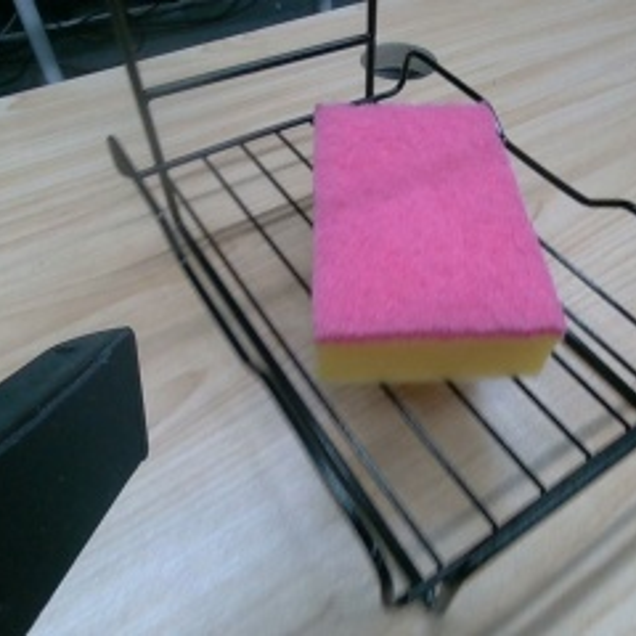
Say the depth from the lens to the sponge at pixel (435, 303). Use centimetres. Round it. Maybe 16 centimetres.
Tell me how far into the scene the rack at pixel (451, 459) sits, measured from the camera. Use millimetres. It's roughly 197 millimetres from the lens.
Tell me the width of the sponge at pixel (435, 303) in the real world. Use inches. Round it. Close to 3 inches.
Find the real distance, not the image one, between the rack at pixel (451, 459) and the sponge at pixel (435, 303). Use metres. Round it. Estimated: 0.07 metres.
